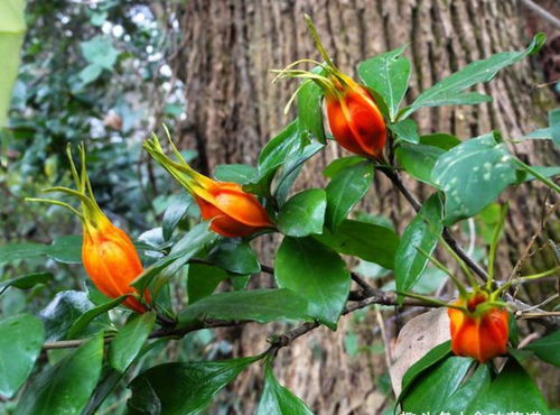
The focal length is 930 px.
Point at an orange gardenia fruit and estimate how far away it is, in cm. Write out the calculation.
Position in the image: (103, 242)
Opposite edges: (67, 148), (137, 312)
Apparent span = √((137 - 67)² + (312 - 148)²) = 178 px
Physical span ≈ 5.3 cm
Distance from the camera = focal length × physical span / apparent span = 930 × 5.3 / 178 = 27.7 cm
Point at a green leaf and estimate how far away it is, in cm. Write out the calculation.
Position in the image: (470, 79)
Opposite edges: (400, 117), (544, 39)
Apparent span = √((544 - 400)² + (117 - 39)²) = 164 px
Physical span ≈ 5.1 cm
Distance from the camera = focal length × physical span / apparent span = 930 × 5.1 / 164 = 28.9 cm
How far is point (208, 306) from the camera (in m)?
0.276
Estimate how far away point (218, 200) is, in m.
0.278
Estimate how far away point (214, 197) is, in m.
0.280
